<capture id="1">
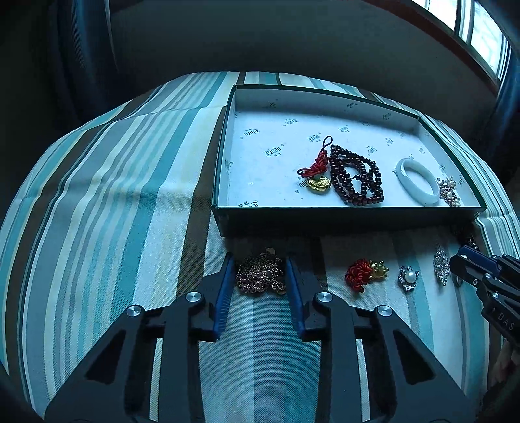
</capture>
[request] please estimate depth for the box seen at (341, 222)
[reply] around 12.7 centimetres
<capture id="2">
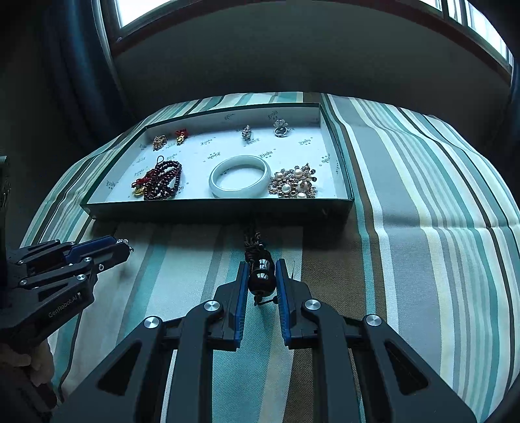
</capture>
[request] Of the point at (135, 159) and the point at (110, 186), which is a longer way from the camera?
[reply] the point at (135, 159)
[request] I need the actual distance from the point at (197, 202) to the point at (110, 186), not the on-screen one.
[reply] around 21.4 centimetres
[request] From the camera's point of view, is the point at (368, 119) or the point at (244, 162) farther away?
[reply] the point at (368, 119)
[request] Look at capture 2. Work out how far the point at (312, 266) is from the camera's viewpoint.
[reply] around 15.0 centimetres
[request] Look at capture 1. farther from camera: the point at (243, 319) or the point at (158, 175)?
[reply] the point at (158, 175)
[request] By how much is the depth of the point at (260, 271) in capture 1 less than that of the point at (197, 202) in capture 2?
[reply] 3.9 centimetres
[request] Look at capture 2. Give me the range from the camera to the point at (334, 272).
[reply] around 14.3 centimetres
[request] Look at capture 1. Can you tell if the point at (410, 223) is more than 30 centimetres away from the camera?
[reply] nope
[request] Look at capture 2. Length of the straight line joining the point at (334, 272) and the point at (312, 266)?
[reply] around 1.9 centimetres
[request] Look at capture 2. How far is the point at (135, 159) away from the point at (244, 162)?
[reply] around 22.7 centimetres
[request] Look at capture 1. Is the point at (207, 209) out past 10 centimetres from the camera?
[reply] yep
